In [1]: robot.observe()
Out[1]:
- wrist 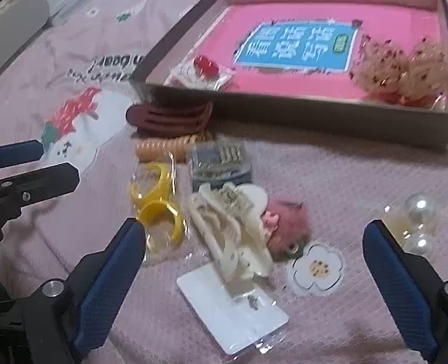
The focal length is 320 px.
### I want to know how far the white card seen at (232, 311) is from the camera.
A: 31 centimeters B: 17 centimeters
B

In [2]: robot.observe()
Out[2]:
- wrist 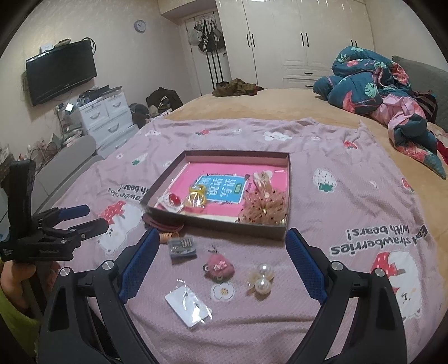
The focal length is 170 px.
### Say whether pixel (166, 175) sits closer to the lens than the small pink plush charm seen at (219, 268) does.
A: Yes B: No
B

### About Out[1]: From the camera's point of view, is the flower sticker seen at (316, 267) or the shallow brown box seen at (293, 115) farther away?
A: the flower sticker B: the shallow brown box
B

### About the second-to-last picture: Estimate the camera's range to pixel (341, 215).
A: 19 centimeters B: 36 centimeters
A

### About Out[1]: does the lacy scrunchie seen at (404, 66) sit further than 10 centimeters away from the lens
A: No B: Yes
B

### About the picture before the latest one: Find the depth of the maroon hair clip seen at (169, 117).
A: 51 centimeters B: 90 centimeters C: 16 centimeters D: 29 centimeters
D

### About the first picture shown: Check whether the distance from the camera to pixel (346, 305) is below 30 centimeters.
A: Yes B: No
A

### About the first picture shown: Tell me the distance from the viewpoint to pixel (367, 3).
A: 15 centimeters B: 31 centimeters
B

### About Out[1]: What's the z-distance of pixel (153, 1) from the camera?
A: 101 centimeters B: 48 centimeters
B

